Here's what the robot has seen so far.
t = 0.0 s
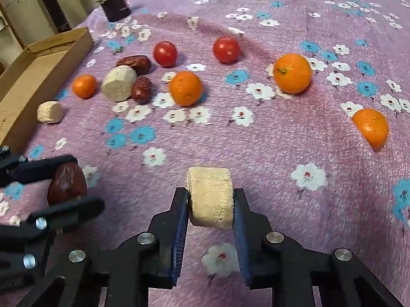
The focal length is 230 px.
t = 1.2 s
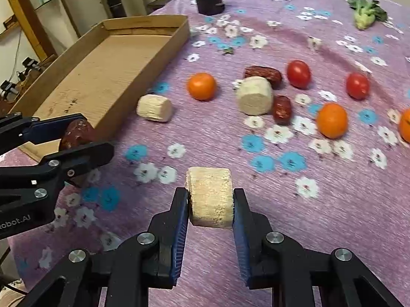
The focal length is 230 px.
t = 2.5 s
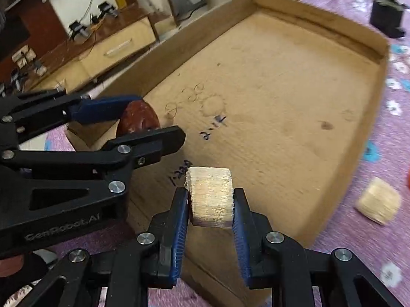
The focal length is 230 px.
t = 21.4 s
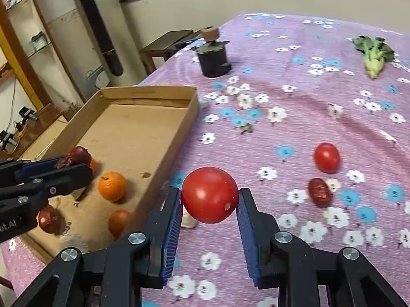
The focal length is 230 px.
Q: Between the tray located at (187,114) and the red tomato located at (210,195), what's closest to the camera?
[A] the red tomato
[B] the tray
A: [A]
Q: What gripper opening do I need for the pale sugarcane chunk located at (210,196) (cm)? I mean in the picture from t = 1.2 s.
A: 2.0 cm
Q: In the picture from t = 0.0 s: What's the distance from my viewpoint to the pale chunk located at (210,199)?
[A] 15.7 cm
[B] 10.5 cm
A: [B]
